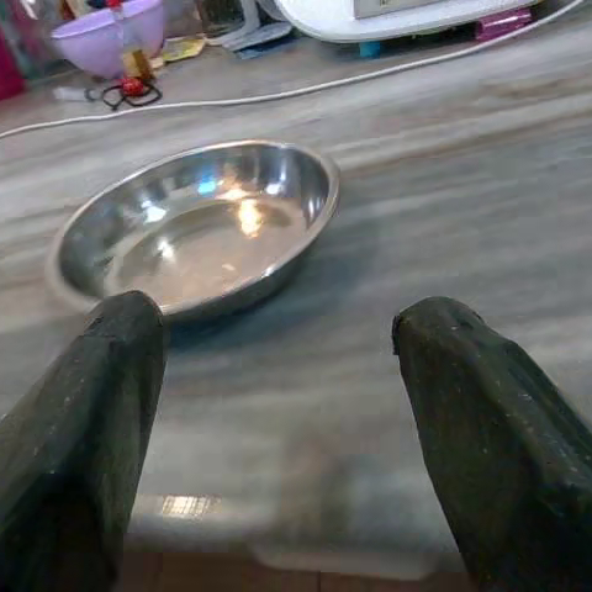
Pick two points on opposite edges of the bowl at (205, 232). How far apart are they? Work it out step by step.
Real span ≈ 12.8 cm
Endpoints: (55, 283), (338, 189)
Span in the image = √((338 - 55)² + (283 - 189)²) = 298 px
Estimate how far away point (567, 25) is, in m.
0.348
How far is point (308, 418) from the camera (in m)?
0.156
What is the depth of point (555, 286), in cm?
17.0
